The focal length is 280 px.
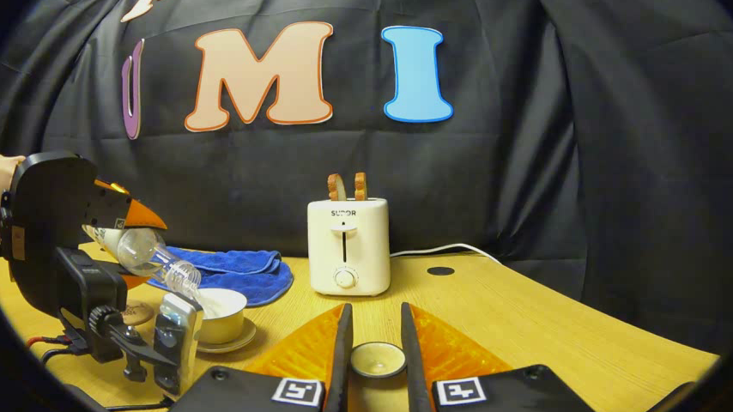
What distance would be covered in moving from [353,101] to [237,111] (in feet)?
0.961

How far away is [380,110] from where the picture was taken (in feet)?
2.031

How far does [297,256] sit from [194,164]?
0.390 meters

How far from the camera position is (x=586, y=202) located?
1.733 feet

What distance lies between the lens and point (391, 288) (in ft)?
1.527

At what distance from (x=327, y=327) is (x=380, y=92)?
2.056 feet

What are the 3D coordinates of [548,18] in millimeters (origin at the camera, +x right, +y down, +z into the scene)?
(599, -692, 541)

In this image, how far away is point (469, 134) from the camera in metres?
0.614

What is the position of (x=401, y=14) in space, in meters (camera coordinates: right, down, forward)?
(0.092, -0.612, 0.590)

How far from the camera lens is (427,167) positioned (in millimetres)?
631

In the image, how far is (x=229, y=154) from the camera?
615 mm

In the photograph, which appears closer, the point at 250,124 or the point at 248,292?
the point at 248,292

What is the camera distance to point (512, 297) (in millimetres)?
363

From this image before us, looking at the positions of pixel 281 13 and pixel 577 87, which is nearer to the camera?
pixel 577 87

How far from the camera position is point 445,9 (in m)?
0.591

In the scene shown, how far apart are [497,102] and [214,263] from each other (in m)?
0.785

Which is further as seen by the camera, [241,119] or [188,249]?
[188,249]
